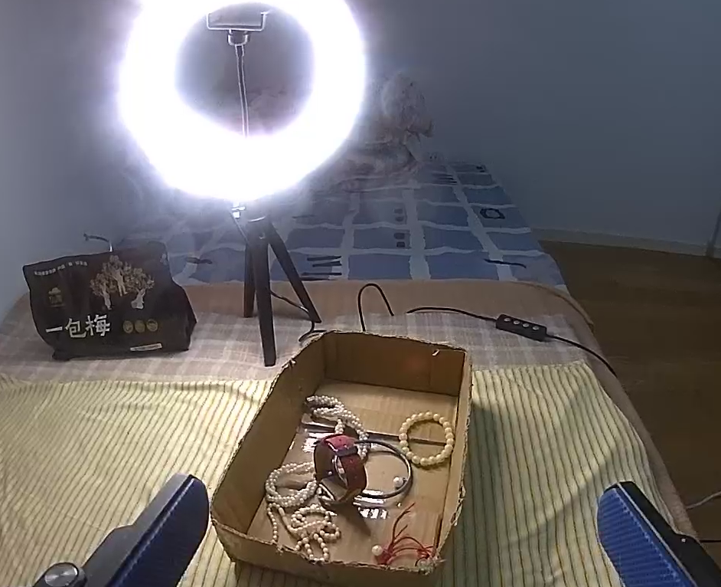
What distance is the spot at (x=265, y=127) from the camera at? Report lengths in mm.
504 mm

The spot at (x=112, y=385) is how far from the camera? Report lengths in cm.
53.5 cm

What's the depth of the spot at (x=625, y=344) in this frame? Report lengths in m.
1.194 m

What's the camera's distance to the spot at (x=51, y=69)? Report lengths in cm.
75.6 cm

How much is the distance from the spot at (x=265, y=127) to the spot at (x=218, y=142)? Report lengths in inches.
2.3 in

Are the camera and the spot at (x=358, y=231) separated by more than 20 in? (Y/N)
Y

